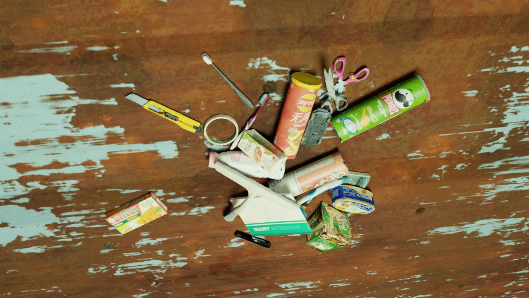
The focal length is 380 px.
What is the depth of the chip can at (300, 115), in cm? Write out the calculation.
Edges: (310, 73), (282, 151)
Actual size across the line of sight: about 20.2 cm
Size in pixels = sqrt((310 - 282)^2 + (151 - 73)^2) = 83 px
Distance = focal length * actual size / size in pixels = 380 * 20.2 / 83 = 92.5 cm
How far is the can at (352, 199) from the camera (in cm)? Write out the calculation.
Edges: (331, 196), (374, 203)
Actual size across the line of sight: about 13.0 cm
Size in pixels = sqrt((374 - 331)^2 + (203 - 196)^2) = 44 px
Distance = focal length * actual size / size in pixels = 380 * 13.0 / 44 = 112.3 cm
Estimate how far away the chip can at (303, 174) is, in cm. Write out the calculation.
Edges: (273, 191), (343, 161)
Actual size across the line of sight: about 21.2 cm
Size in pixels = sqrt((343 - 273)^2 + (191 - 161)^2) = 76 px
Distance = focal length * actual size / size in pixels = 380 * 21.2 / 76 = 106.0 cm
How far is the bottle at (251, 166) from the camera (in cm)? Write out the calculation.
Edges: (209, 156), (284, 172)
Actual size across the line of sight: about 20.2 cm
Size in pixels = sqrt((284 - 209)^2 + (172 - 156)^2) = 77 px
Distance = focal length * actual size / size in pixels = 380 * 20.2 / 77 = 99.7 cm
